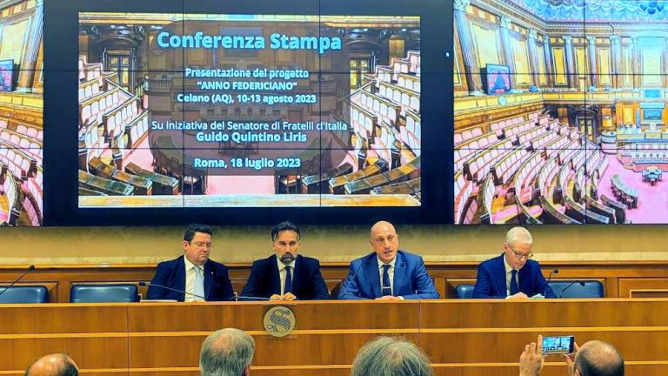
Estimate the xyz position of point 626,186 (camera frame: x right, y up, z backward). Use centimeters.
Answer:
(205, 1, -496)

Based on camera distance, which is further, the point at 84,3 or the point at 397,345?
the point at 84,3

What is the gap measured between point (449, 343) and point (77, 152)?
9.03 ft

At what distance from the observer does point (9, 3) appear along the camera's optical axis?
4656mm

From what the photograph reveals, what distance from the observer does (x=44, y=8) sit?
15.3ft

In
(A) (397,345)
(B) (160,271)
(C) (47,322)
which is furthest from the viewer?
(B) (160,271)

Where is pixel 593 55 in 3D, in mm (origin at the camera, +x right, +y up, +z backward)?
(1823, 931, -4973)

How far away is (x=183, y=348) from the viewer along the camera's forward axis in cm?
333

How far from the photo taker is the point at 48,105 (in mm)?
4652

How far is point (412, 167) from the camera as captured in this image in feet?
15.9

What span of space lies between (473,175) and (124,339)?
2.61m

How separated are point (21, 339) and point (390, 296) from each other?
6.11 feet

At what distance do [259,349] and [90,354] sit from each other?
0.78 metres

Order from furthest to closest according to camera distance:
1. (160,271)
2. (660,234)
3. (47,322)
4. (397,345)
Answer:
(660,234), (160,271), (47,322), (397,345)

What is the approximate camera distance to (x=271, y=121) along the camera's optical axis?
4.78 meters

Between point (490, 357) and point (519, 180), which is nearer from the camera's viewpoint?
point (490, 357)

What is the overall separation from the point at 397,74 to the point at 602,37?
149cm

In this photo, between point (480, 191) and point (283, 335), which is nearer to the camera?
point (283, 335)

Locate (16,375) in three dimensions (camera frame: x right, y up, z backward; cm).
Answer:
(-145, -85, -323)

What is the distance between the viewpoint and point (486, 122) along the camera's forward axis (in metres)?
4.89

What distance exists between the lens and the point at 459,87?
4855 mm

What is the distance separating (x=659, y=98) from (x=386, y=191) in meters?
2.04

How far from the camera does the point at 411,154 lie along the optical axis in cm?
485
